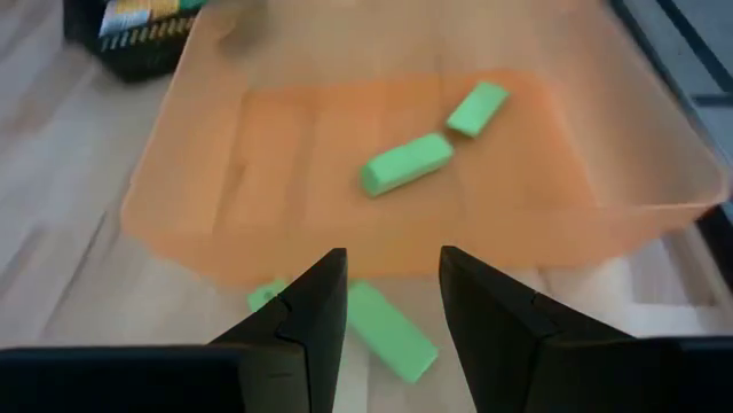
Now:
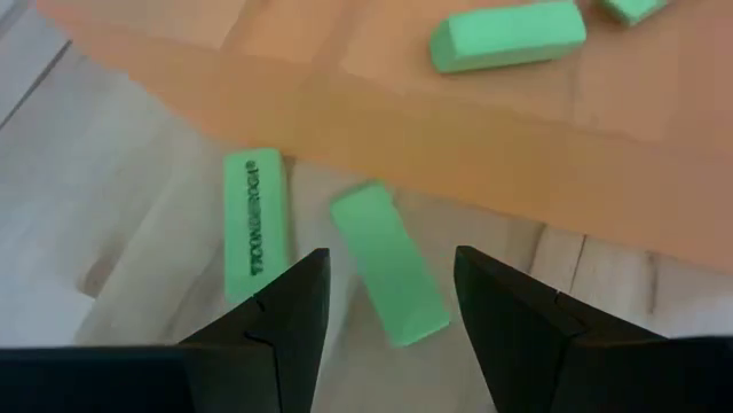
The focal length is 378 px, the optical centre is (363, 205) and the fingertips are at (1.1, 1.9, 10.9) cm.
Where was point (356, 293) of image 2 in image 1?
[371, 360]
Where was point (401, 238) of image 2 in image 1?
[387, 308]
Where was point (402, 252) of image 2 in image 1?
[391, 317]
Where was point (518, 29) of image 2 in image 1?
[411, 157]
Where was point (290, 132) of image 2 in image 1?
[282, 266]
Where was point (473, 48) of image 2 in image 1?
[389, 176]
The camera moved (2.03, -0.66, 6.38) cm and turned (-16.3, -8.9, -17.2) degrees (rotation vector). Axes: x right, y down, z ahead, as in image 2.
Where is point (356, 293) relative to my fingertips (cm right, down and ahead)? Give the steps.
Match in image 1: (371, 360)
Lens distortion: small
Corrected for the turn = (371, 360) rotated by (16.3, 8.9, 17.2) degrees = (399, 251)
Disparity in x = 399 - 356 = 43 px
Pixels from centre = 399 - 363 = 36 px
Depth = (focal length · move right - pixels from centre · move ahead) / disparity = (378 · 2.03 - 36 · 6.38) / 43 = (767.34 - 229.68) / 43 = 537.66 / 43 = 12.5 cm
Right of the camera = (x - centre x) · depth / focal length = (356 - 363) · 12.5 / 378 = -0.2 cm
Down from the camera = (y - centre y) · depth / focal length = (293 - 205) · 12.5 / 378 = 2.9 cm
Offset = (right, down, depth) - fingertips = (-0.2, 2.9, 12.5) - (1.1, 1.9, 10.9) = (-1.3, 1.0, 1.6) cm
Would the fingertips close on that exact spot? maybe
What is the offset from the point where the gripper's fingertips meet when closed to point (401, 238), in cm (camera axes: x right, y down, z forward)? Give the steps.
Match in image 1: (387, 308)
Lens distortion: small
Corrected for the turn = (387, 308) rotated by (16.3, 8.9, 17.2) degrees = (429, 211)
Disparity in x = 429 - 401 = 28 px
Pixels from centre = 429 - 363 = 66 px
Depth = (focal length · move right - pixels from centre · move ahead) / disparity = (378 · 2.03 - 66 · 6.38) / 28 = (767.34 - 421.08) / 28 = 346.26 / 28 = 12.4 cm
Right of the camera = (x - centre x) · depth / focal length = (401 - 363) · 12.4 / 378 = 1.2 cm
Down from the camera = (y - centre y) · depth / focal length = (238 - 205) · 12.4 / 378 = 1.1 cm
Offset = (right, down, depth) - fingertips = (1.2, 1.1, 12.4) - (1.1, 1.9, 10.9) = (0.1, -0.8, 1.5) cm
Would the fingertips close on that exact spot? no
